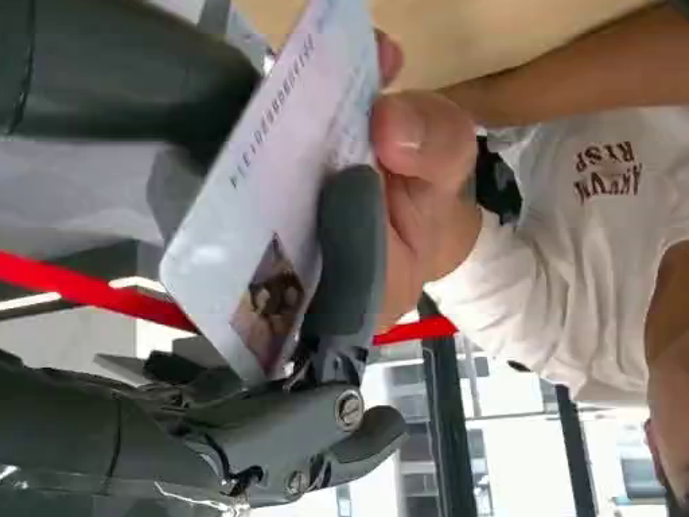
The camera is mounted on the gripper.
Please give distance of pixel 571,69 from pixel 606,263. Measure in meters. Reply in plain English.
As the crow flies, pixel 571,69 to pixel 606,263 is 0.220 m.
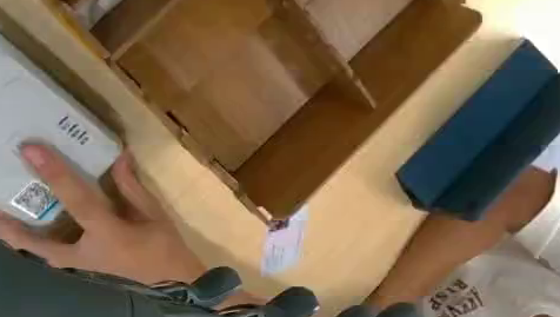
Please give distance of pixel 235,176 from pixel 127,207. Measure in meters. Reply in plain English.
As the crow flies, pixel 235,176 to pixel 127,207 is 0.086 m.
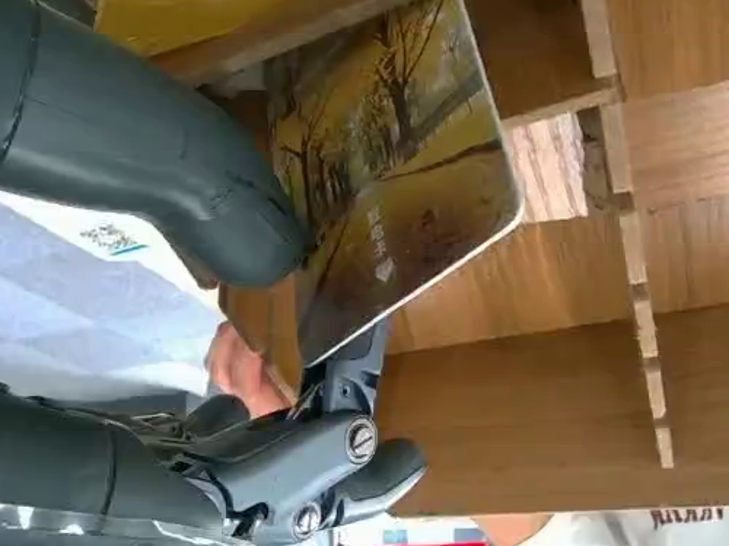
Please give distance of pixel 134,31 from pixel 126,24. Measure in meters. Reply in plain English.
As the crow flies, pixel 134,31 to pixel 126,24 is 0.003 m.
